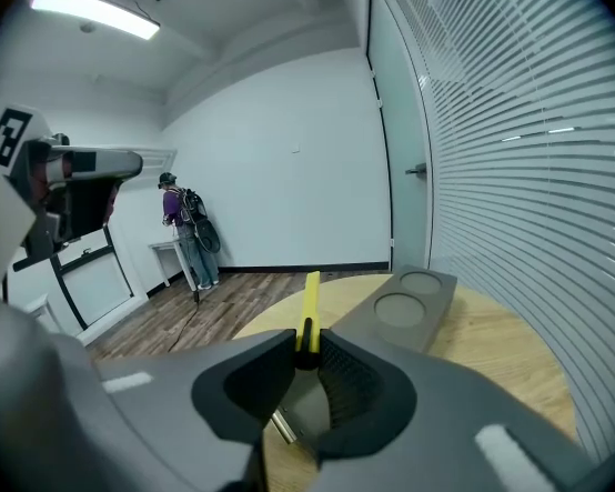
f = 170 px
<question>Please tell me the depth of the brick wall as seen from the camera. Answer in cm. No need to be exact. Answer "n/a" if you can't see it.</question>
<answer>n/a</answer>
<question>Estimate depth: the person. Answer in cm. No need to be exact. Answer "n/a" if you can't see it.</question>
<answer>176 centimeters</answer>
